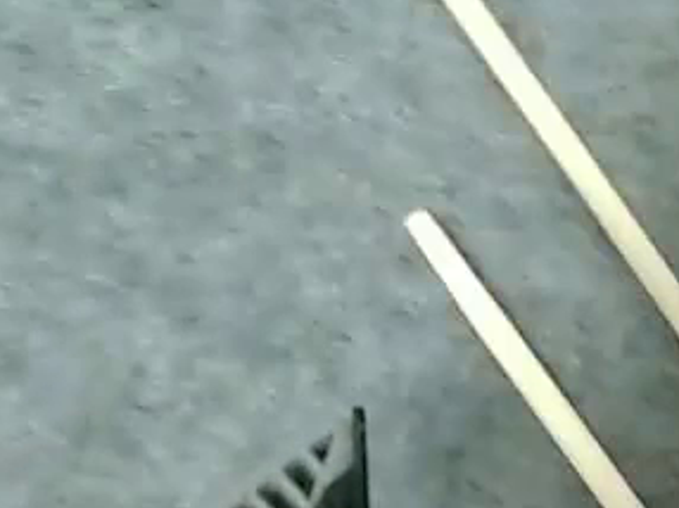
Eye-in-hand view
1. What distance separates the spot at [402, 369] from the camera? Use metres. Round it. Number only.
0.18
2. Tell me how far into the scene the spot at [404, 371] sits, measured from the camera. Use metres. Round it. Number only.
0.18
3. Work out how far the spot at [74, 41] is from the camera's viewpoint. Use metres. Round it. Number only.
0.20
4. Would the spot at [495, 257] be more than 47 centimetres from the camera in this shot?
no
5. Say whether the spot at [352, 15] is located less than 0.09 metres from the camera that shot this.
no
